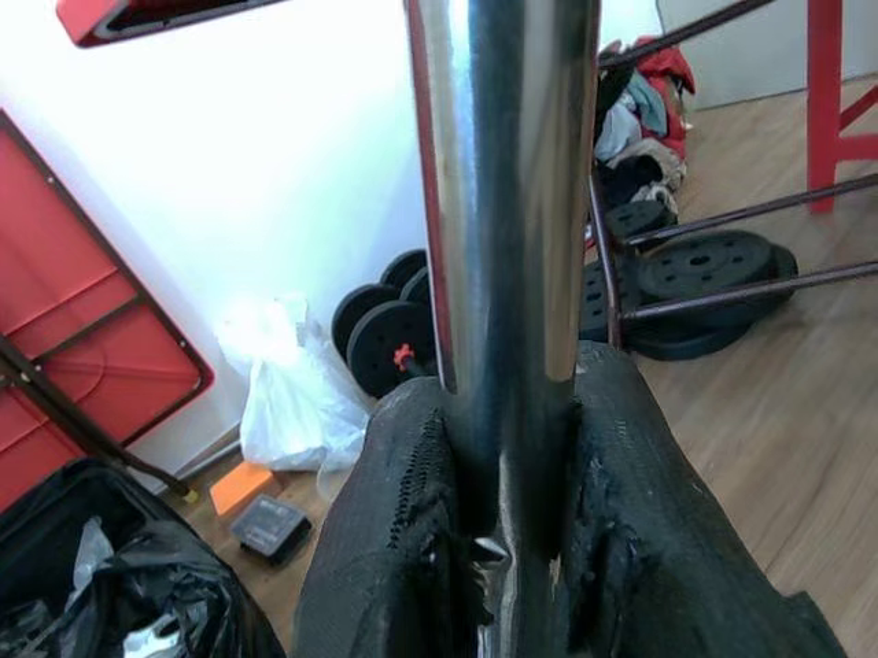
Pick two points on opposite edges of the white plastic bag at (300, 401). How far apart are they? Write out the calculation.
Actual size ≈ 33.5 cm
Endpoints: (279, 299), (314, 470)
Size in the image = √((314 − 279)² + (470 − 299)²) = 175 px
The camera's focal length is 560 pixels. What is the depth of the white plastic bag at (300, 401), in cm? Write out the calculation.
Distance from the camera = focal length × actual size ÷ size in the image = 560 × 33.5 ÷ 175 = 107.2 cm
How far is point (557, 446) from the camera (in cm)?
7.2
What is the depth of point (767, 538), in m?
0.594
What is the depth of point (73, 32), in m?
0.419
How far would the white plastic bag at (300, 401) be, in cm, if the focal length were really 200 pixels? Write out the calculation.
Distance from the camera = focal length × actual size ÷ size in the image = 200 × 33.5 ÷ 175 = 38.3 cm
